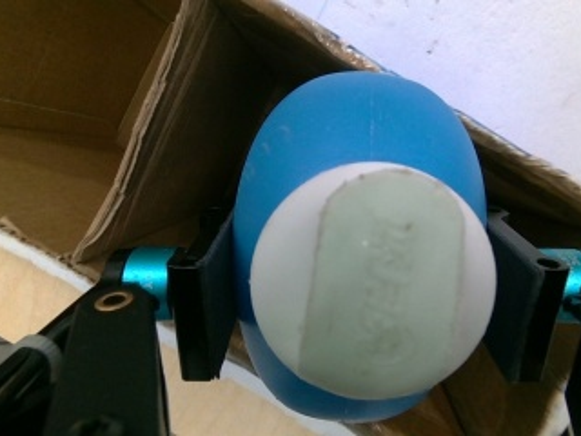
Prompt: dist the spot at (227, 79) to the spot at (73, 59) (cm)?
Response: Just about 11.3 cm.

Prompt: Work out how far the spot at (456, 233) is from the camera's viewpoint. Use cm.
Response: Approximately 6.1 cm.

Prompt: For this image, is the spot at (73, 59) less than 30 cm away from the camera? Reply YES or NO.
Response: YES.

